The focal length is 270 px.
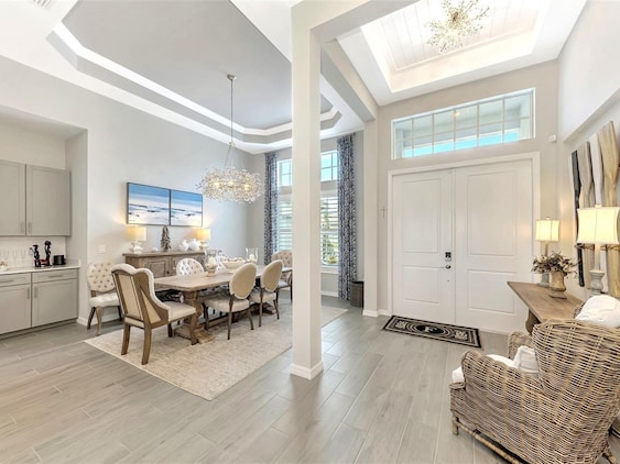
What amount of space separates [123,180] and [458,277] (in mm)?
5566

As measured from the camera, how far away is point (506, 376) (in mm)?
1571

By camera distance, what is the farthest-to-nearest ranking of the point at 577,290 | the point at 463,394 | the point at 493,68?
the point at 493,68
the point at 577,290
the point at 463,394

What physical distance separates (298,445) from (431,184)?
3.74 metres

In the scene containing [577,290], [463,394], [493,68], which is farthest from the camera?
[493,68]

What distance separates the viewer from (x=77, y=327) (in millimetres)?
3898

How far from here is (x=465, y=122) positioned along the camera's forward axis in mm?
3959

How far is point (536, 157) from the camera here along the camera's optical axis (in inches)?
136

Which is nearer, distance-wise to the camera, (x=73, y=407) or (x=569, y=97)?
(x=73, y=407)

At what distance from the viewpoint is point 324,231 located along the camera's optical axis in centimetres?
612

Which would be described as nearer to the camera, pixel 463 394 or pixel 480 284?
pixel 463 394

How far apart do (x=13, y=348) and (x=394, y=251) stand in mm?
5213

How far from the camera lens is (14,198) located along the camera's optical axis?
3.66 metres

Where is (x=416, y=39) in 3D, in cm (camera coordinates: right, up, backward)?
(134, 243, -338)

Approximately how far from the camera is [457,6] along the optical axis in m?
2.79

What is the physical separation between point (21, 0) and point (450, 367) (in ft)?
19.1

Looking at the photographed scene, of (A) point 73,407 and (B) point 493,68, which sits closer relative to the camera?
(A) point 73,407

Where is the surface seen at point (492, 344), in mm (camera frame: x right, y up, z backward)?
(2222, -1375, -3287)

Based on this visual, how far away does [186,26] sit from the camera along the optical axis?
315 cm

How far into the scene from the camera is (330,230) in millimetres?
6102

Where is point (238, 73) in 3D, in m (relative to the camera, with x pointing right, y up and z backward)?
(-1.10, 2.43, -4.08)

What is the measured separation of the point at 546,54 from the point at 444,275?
302 centimetres

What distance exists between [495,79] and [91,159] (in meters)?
5.96
